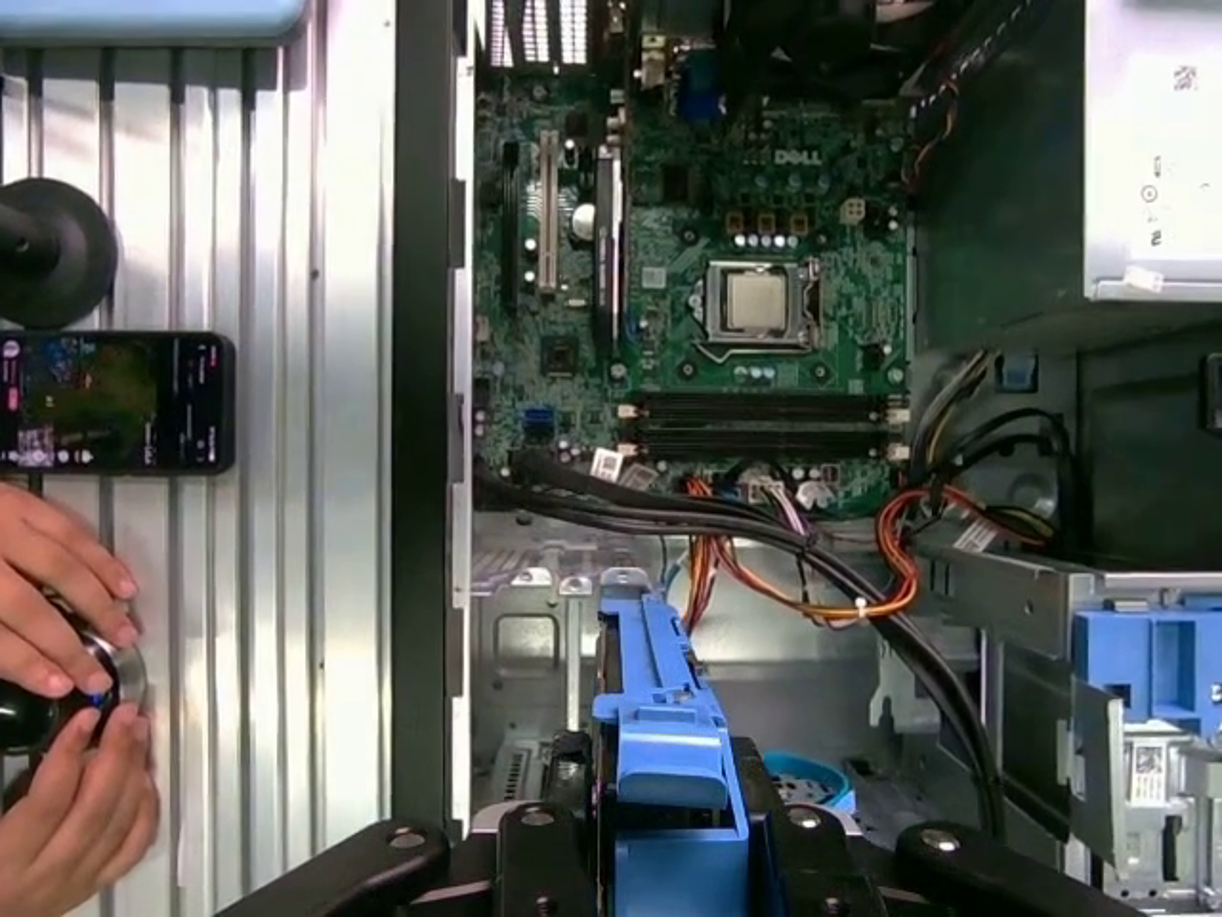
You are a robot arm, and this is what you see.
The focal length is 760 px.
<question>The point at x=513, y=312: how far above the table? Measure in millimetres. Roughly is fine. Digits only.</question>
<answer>17</answer>
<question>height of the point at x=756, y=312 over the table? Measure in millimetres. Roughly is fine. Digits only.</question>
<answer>18</answer>
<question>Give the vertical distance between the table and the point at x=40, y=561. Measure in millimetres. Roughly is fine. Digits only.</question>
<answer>35</answer>
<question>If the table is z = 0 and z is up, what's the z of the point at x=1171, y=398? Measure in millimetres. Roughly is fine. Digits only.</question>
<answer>75</answer>
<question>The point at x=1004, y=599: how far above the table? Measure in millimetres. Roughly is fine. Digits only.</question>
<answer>114</answer>
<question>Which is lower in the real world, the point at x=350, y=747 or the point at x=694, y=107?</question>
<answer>point at x=350, y=747</answer>
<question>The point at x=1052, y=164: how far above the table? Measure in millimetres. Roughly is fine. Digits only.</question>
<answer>131</answer>
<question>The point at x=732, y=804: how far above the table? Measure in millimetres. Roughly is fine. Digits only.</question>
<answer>315</answer>
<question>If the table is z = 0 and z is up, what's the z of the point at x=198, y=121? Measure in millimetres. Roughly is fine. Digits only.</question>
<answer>0</answer>
